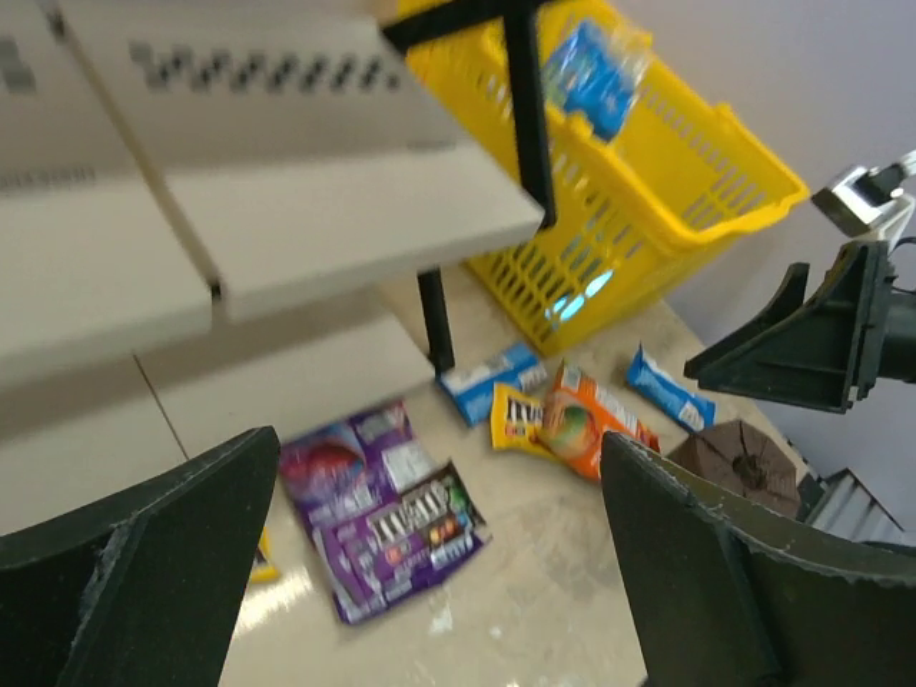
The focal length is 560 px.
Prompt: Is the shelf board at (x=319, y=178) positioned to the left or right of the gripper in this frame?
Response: Going by the photo, left.

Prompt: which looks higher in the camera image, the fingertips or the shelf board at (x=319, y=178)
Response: The shelf board at (x=319, y=178) is higher in the camera image.

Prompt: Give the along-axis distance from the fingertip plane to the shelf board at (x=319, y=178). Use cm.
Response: Roughly 21.5 cm ahead of the tips.

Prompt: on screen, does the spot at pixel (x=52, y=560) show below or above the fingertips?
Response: In the picture, the spot at pixel (x=52, y=560) is below the fingertips.

